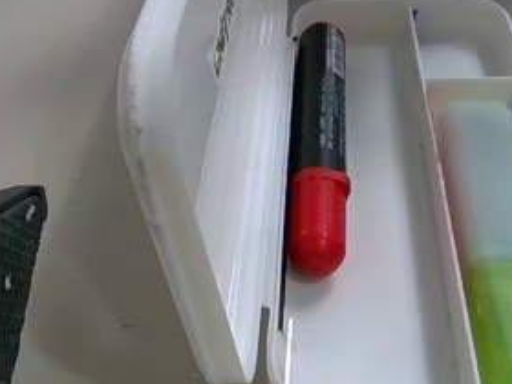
Question: Which is nearest the camera out of the lid at (192,192) and the red marker?
Answer: the lid

Question: 3.7 centimetres wide hole, the red marker pass or not
Answer: yes

Question: Tell me the distance between the red marker at (322,185) and the lid at (192,192). No need to be exact. Write numbers in words.
Answer: nine centimetres

